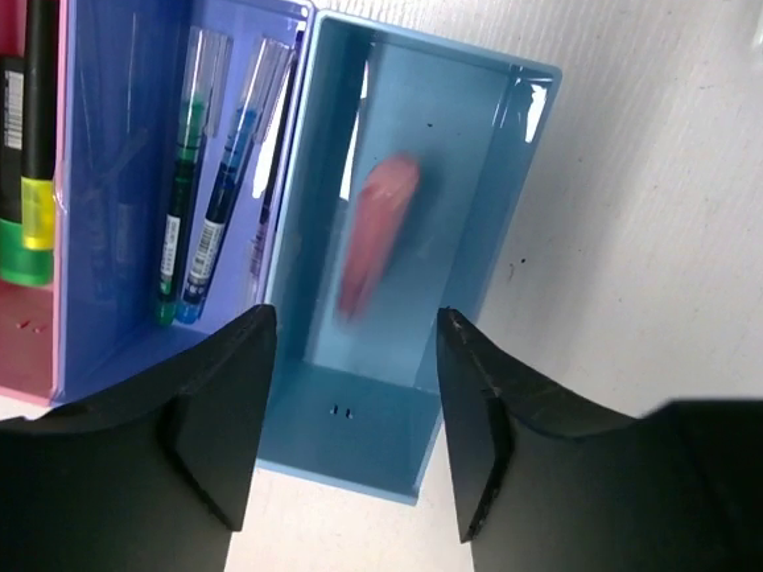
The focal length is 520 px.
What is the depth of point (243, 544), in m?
0.320
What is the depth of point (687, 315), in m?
0.246
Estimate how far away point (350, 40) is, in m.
0.207
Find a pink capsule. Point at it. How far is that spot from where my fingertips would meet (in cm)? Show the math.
Where the fingertips would meet: at (354, 318), depth ~ 14.9 cm
Pink capsule: at (390, 185), depth ~ 22.4 cm
Forward = object depth - fingertip depth = 22.4 - 14.9 = 7.5 cm
Right of the fingertips ~ 1.3 cm
Down from the fingertips ~ -4.9 cm
Total distance = sqrt(forward**2 + right**2 + down**2) = sqrt(7.5**2 + 1.3**2 + (-4.9)**2) = 9.1 cm
